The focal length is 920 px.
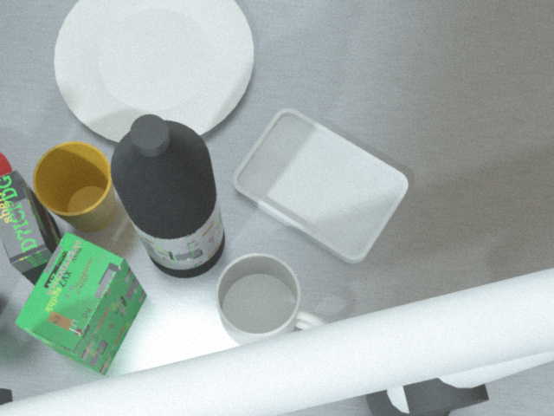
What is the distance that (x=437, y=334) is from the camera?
0.599 metres

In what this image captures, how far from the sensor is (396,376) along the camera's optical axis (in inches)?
23.98

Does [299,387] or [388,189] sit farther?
[388,189]

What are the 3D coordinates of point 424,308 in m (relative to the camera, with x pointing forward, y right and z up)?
(0.612, 0.098, -0.067)

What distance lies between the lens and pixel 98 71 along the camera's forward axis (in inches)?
42.58

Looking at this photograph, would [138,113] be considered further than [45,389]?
Yes

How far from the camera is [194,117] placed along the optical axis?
1056 millimetres

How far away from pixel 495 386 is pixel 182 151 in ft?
1.453

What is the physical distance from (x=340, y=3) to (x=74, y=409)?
0.646 meters

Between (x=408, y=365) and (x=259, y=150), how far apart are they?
0.492 meters

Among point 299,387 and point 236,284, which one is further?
point 236,284

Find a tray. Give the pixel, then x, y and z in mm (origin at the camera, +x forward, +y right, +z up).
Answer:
(320, 185), at (1040, 49, 26)

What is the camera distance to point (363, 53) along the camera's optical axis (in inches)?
43.07

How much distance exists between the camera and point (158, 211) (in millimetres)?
785

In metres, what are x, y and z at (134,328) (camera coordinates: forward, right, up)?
(0.992, -0.154, -0.130)

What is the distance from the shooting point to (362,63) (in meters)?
1.090

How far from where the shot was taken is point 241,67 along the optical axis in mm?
1074

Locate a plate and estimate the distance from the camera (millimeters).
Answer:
(153, 61), 1086 millimeters

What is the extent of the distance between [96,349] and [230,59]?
382mm
